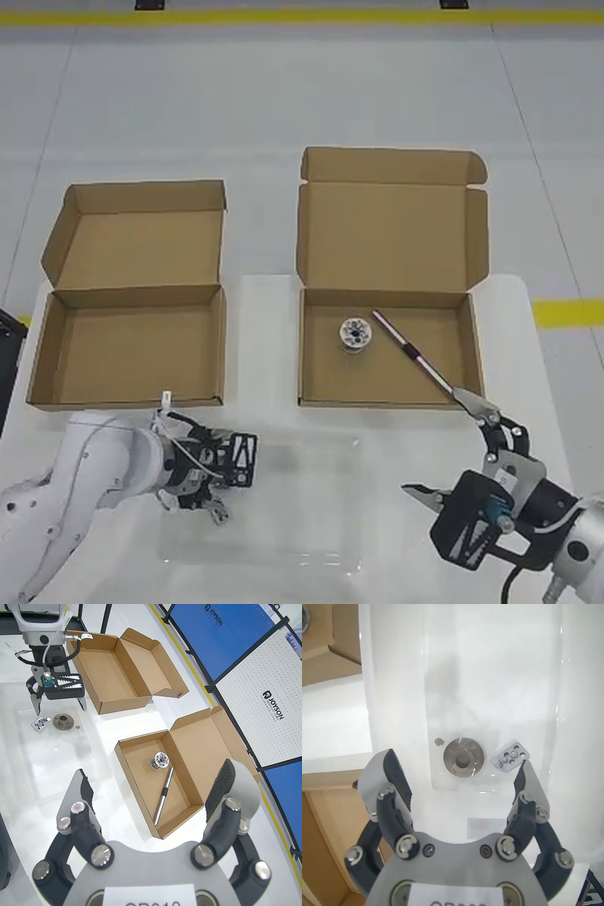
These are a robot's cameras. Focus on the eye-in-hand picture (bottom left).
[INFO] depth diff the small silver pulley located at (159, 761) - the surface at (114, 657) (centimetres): -12.9
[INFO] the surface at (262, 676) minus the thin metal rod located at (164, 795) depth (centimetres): 90.7
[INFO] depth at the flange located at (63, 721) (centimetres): 41.9
